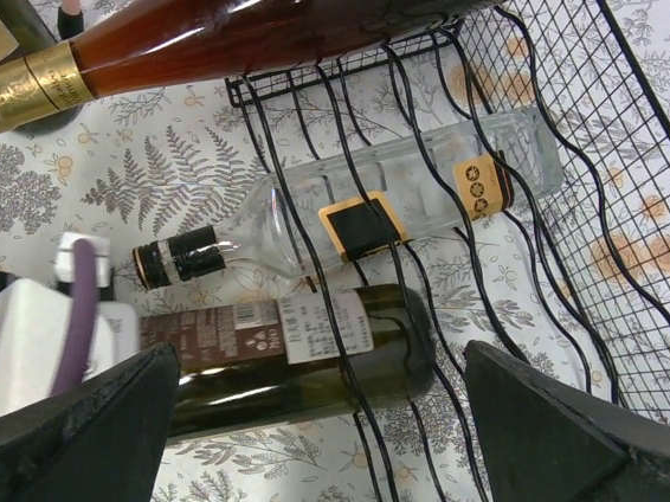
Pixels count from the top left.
- With pixel x increasing to the right, is the wine bottle at pixel <169, 42>'s x-coordinate minus the image centre's x positive or negative?
- Negative.
- If an object sitting exactly at the photo's centre swapped places with the wine bottle at pixel <169, 42>, which way would the wine bottle at pixel <169, 42> move, left or right?
- Right.
- Is the part of the floral cloth at pixel <146, 171> lost if only the left half of the frame is kept?
- No.
